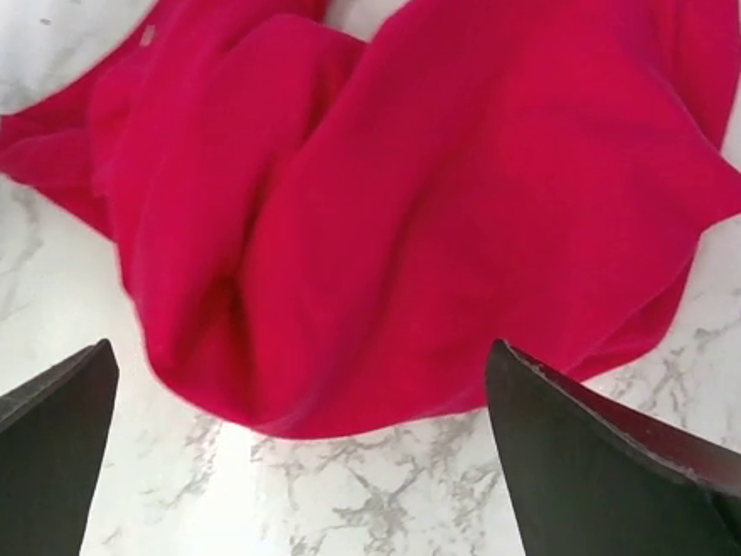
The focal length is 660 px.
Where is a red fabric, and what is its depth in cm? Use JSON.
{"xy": [334, 209], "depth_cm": 25.2}
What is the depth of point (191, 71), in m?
0.276
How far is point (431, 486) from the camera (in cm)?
30.2
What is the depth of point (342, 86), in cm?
26.4
